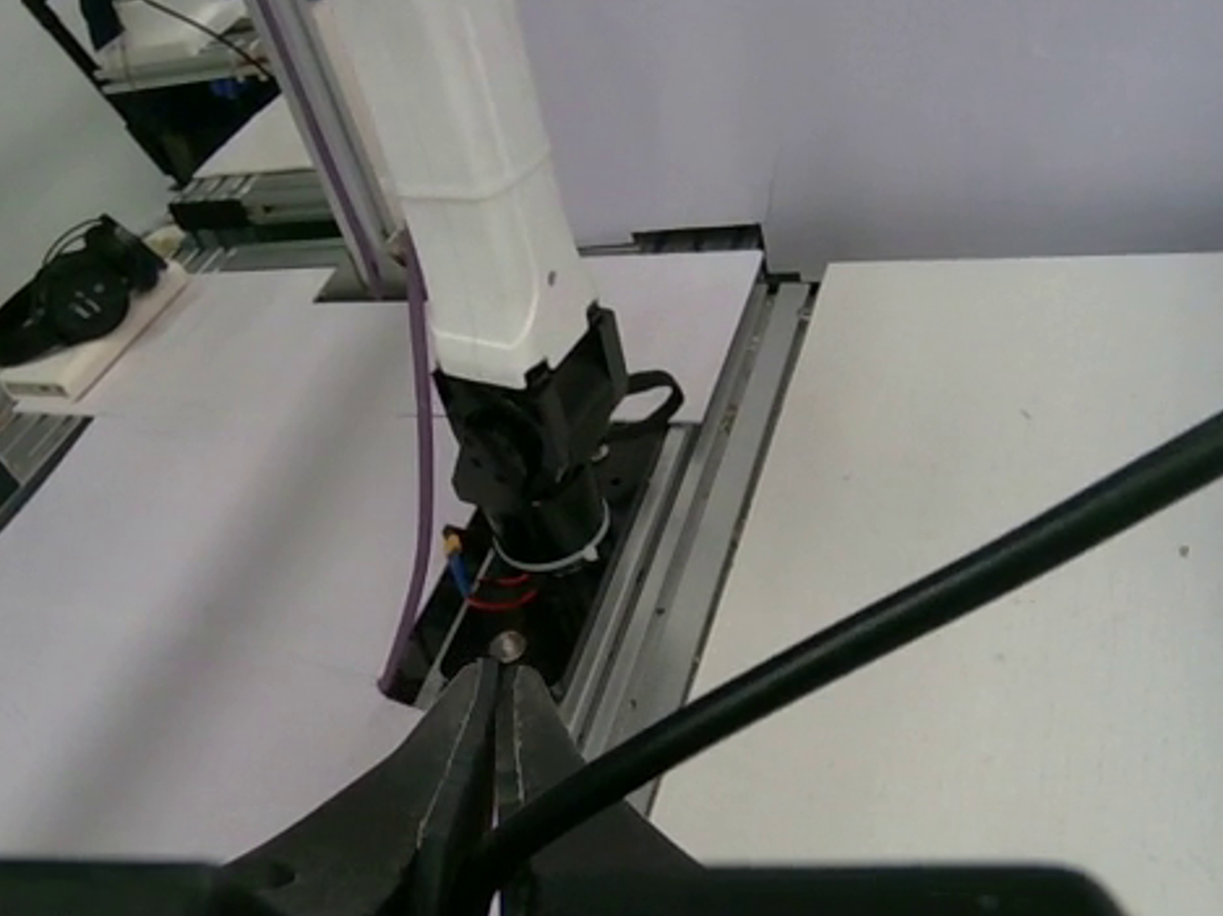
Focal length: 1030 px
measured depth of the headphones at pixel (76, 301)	32.6 in
